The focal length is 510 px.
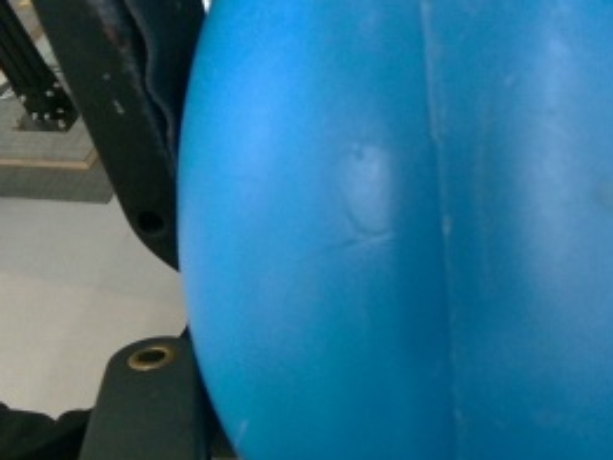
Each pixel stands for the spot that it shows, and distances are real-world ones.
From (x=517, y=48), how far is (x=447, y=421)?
1.64 inches

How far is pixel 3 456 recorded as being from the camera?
0.39 meters

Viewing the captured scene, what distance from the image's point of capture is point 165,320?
109.0cm

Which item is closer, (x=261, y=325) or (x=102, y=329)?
(x=261, y=325)

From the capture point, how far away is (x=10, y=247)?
4.226ft

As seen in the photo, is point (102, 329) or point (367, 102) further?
point (102, 329)

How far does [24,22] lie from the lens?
75.22 inches

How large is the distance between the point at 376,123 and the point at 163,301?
3.689 feet

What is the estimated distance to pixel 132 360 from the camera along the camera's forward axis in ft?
0.27

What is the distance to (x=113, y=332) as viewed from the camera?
3.588 feet

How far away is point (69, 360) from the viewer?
1065mm

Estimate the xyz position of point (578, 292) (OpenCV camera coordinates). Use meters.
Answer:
(0.030, 0.007, 0.052)

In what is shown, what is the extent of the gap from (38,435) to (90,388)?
65.9 cm

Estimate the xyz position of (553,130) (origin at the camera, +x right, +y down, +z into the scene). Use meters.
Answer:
(0.026, -0.011, 0.051)

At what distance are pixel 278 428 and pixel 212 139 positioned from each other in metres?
0.04

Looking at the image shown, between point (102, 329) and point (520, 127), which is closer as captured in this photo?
point (520, 127)

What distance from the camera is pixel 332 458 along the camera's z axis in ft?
0.20

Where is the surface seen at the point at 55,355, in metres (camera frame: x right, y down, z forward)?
(-0.494, 0.250, 1.076)

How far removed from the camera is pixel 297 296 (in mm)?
58

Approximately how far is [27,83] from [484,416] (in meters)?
1.62

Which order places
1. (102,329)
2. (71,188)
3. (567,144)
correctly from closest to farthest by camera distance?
(567,144), (102,329), (71,188)

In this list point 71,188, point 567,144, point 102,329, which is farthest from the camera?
point 71,188

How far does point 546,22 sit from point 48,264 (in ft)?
4.39
